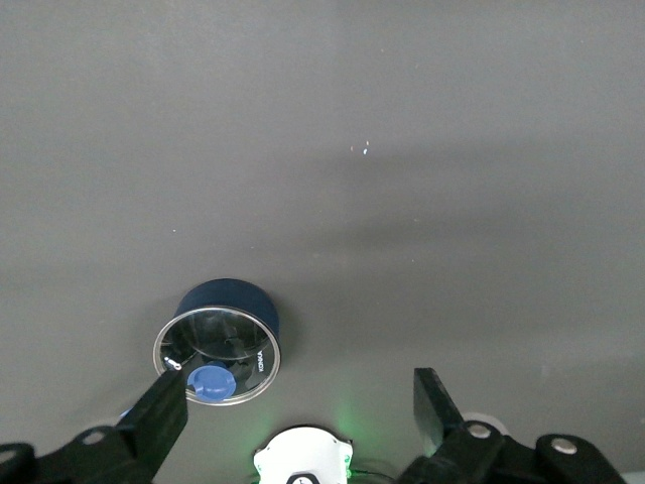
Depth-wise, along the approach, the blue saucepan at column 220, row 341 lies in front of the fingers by 369 mm.
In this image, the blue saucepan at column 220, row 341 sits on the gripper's left.
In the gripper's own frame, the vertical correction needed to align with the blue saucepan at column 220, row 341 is 102 mm down.
